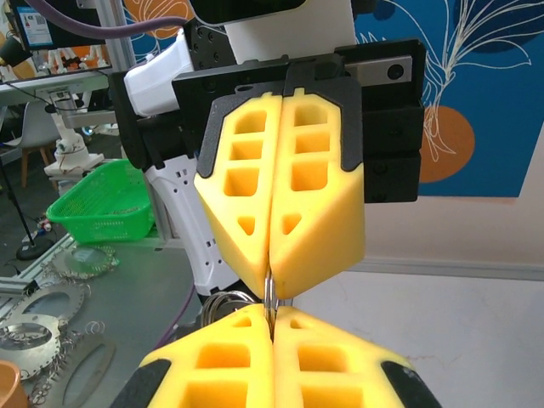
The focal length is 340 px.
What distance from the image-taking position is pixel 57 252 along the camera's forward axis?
0.822m

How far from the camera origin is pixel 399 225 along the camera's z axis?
2.468 feet

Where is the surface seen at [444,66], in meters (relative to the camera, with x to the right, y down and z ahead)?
(0.303, -0.239, 0.577)

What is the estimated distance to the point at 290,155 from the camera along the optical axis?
97 millimetres

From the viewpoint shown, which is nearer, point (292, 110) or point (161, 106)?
point (292, 110)

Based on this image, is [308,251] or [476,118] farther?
[476,118]

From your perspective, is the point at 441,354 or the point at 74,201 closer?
the point at 441,354

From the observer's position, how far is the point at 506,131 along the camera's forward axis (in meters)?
0.613

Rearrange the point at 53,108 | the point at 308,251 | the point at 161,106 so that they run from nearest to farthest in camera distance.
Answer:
1. the point at 308,251
2. the point at 161,106
3. the point at 53,108

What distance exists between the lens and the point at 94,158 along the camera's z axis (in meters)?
1.281

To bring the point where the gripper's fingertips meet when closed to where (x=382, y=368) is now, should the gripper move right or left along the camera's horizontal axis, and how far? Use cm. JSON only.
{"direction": "right", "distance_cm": 1.9}

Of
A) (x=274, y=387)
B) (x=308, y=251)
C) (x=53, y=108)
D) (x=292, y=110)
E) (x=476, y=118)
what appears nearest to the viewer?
(x=274, y=387)

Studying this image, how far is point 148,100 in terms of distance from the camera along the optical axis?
0.376 m

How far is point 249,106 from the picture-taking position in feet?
0.381

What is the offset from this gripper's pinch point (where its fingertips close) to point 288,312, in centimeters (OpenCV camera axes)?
(0.3, -0.6, -0.8)

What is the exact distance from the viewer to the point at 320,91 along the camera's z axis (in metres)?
0.113

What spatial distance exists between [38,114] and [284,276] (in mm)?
3496

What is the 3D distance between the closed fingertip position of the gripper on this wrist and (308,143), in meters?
0.054

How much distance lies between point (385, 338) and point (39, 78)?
868 millimetres

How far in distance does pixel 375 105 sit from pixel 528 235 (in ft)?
2.560

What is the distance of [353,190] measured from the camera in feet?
0.287

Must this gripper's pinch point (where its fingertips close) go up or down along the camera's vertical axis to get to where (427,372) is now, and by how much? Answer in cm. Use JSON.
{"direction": "down", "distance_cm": 22.1}

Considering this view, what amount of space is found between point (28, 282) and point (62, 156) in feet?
2.120

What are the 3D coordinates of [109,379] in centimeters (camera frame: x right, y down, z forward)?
(-25.4, 27.6, 52.0)

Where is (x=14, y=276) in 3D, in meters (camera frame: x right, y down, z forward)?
(-0.583, 0.166, 0.754)

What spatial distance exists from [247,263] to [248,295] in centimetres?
41.1

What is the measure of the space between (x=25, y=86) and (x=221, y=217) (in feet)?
2.695
